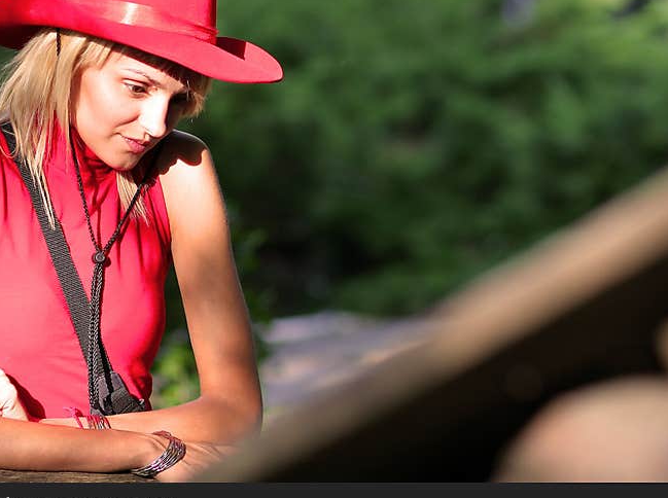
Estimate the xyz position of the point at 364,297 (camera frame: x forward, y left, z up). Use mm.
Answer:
(17431, -210, -332)

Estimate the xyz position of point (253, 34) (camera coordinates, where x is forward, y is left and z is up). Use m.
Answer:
(16.90, 0.53, 1.42)

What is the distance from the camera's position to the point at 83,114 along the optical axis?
4672 mm

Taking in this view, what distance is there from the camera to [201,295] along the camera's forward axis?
492 centimetres

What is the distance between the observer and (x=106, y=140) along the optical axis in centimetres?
466

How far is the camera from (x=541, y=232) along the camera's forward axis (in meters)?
17.9

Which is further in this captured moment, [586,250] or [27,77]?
[27,77]

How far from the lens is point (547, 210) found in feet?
60.1

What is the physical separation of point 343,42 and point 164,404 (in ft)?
33.6

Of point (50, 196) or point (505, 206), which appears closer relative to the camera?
point (50, 196)

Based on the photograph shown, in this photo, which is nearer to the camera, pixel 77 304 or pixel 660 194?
pixel 660 194

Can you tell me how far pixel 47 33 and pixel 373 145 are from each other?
13157 millimetres

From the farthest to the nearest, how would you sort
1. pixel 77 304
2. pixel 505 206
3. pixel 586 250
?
pixel 505 206
pixel 77 304
pixel 586 250

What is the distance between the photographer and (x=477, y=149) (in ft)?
61.0

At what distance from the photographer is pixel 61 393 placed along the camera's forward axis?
180 inches

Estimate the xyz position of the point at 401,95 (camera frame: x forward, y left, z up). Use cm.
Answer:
(1854, -49, 111)

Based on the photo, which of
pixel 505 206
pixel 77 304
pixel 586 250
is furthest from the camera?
pixel 505 206

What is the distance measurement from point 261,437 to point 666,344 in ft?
0.96

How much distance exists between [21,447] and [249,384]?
2.68 feet

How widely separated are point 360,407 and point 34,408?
9.62 feet

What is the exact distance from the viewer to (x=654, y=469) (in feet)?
5.89

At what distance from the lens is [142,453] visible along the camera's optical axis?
14.3 ft

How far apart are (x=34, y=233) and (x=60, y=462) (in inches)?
22.3
